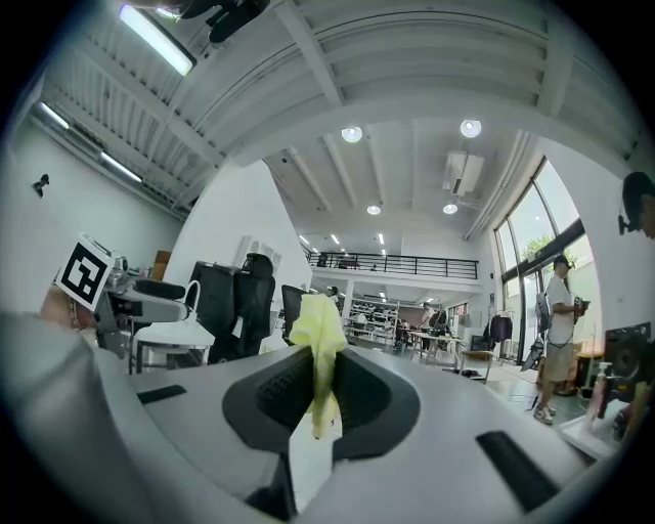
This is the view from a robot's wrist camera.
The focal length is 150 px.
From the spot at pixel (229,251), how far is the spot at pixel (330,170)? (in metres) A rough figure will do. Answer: 4.70 m.
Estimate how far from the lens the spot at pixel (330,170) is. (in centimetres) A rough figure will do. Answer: 512 cm.
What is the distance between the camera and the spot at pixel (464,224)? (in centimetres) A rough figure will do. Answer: 489 cm.
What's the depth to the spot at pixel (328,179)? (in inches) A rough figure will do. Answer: 218 in.
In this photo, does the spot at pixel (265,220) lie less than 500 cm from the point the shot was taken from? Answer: Yep.
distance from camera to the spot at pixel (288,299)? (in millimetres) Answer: 1073 mm.
